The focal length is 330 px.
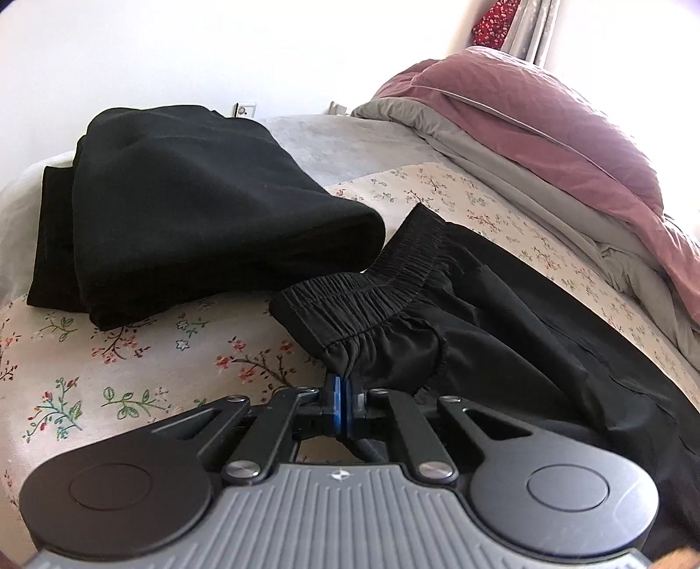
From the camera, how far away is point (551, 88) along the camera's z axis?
1.655ft

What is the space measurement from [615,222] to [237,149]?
2.164 feet

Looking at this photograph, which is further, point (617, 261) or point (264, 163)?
point (617, 261)

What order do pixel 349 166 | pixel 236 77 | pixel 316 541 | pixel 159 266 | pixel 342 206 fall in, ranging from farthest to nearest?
pixel 236 77 → pixel 349 166 → pixel 342 206 → pixel 159 266 → pixel 316 541

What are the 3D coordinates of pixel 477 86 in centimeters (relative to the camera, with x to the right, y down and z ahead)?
(31.3, -48.7, 58.0)

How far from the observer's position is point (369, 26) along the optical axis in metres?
1.128

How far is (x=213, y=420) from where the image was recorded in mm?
79

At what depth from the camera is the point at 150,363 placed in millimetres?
171

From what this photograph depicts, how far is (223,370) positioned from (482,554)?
0.579 feet

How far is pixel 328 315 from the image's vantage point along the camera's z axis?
16.8 cm

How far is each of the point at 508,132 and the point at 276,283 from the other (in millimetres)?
654

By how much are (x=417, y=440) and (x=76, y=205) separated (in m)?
0.194

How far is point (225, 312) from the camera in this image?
21.7 centimetres

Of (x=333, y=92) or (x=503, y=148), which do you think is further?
(x=333, y=92)

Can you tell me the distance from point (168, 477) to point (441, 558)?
0.175ft

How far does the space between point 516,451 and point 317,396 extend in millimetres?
67

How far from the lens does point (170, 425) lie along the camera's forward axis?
0.238 feet

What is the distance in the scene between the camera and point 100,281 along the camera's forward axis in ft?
0.405

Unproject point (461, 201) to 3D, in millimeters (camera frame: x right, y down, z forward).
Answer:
(190, -153, 470)

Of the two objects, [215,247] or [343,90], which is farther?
[343,90]

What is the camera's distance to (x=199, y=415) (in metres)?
0.081

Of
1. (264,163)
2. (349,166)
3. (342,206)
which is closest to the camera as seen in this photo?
(342,206)

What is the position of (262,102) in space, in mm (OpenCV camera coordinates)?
(-305, -772, 1088)
